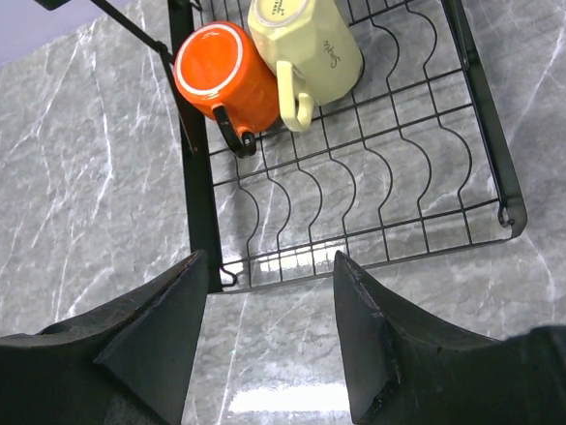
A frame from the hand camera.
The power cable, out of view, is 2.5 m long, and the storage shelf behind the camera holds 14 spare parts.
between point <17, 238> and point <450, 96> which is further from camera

Point <17, 238>

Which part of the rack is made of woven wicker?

None of it looks like wicker; the rack has a dark frame with thin wires.

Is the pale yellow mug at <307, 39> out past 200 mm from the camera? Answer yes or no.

Yes

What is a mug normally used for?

Holding drinks such as coffee or tea

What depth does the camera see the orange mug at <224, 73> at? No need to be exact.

340 mm

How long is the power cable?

2.5 m

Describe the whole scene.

A dark wire rack sits on a grey, marble-patterned surface, with an orange mug and a pale yellow mug side by side near its upper left. The two dark fingers of a gripper reach in from the bottom of the view. Much of the rack is empty.

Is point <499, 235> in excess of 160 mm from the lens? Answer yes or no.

Yes

